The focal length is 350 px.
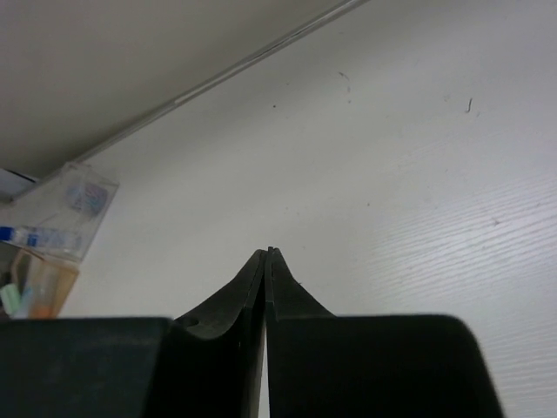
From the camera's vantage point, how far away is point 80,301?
0.54 metres

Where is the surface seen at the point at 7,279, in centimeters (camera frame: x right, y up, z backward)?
(-49.5, -12.4, -61.7)

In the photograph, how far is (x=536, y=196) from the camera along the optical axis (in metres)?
0.31

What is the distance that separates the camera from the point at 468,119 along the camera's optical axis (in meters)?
0.37

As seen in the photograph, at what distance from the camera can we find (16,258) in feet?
2.06

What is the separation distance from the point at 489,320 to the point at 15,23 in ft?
2.30

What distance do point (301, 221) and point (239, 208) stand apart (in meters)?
0.10

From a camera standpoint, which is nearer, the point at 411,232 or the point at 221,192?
the point at 411,232

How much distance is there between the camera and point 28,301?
0.54 meters

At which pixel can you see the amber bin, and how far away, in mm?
(50, 280), 561 mm

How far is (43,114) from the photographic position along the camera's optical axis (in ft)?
2.20

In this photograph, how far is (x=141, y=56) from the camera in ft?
1.89

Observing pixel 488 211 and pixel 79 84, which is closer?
pixel 488 211

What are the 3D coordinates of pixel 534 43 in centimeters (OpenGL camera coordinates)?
(27.5, 18.1, -36.8)

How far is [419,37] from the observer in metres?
0.44

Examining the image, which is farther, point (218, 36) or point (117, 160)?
point (117, 160)

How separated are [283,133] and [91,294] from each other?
0.39 meters

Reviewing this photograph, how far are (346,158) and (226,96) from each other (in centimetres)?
26.6
